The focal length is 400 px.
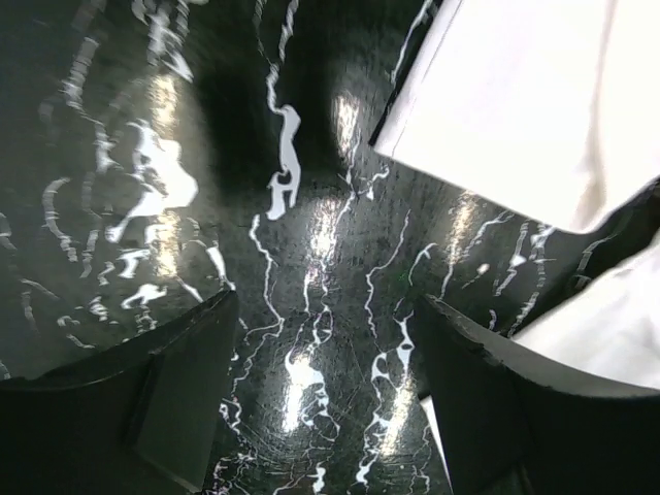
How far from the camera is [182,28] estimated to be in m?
0.151

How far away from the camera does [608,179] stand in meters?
0.207

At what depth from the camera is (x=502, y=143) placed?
0.635ft

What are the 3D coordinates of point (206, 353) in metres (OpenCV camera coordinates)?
(-0.034, 0.028, 0.109)

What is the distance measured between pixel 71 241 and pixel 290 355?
4.96 inches

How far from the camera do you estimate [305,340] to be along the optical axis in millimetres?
231

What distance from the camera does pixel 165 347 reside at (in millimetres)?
88

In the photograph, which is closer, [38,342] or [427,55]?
[427,55]

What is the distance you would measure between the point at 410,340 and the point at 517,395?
0.174 metres

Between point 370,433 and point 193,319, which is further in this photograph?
point 370,433

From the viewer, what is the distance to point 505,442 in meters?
0.078

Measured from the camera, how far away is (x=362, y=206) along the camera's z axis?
0.198 meters

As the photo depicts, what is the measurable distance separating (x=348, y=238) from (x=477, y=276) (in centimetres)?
8.3

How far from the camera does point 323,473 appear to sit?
29.2cm

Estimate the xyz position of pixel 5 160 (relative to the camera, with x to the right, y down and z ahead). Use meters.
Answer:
(-0.133, -0.037, 0.162)

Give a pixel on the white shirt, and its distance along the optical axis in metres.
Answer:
[516, 93], 0.184 metres

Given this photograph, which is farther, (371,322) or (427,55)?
(371,322)

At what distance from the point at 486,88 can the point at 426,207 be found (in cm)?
6.1
